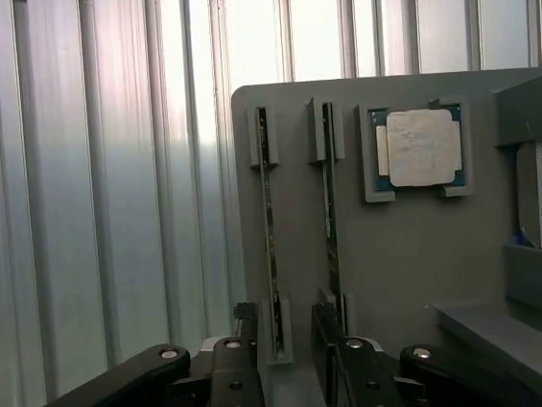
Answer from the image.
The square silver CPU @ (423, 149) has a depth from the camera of 21.7 cm.
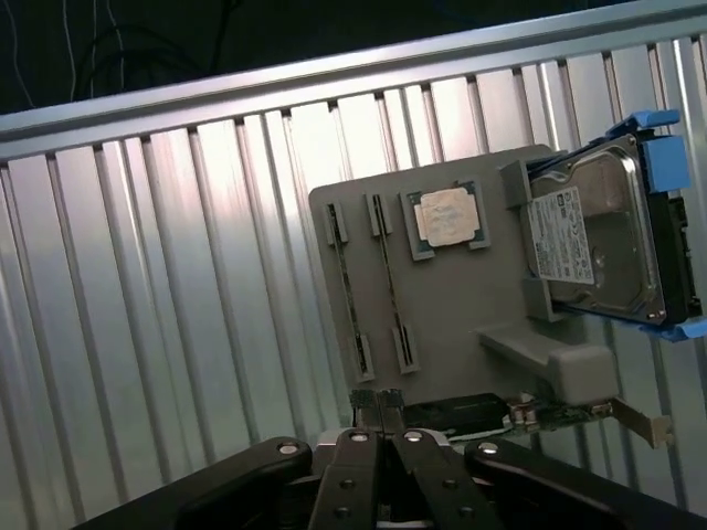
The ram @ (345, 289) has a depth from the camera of 35.3 cm.
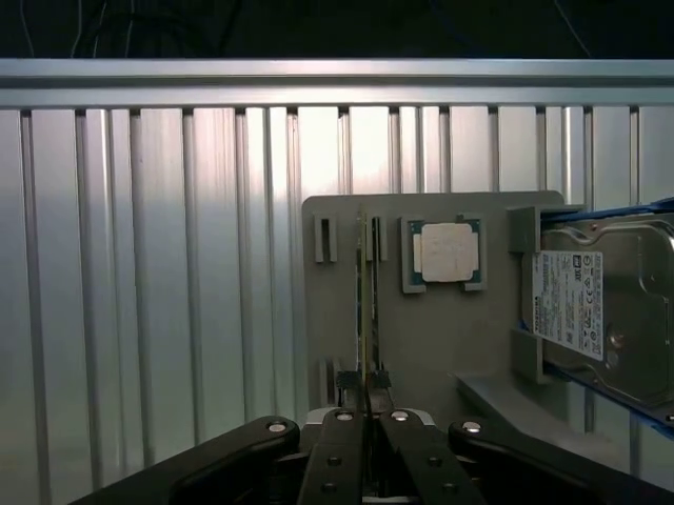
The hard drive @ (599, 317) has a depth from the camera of 23.1 cm.
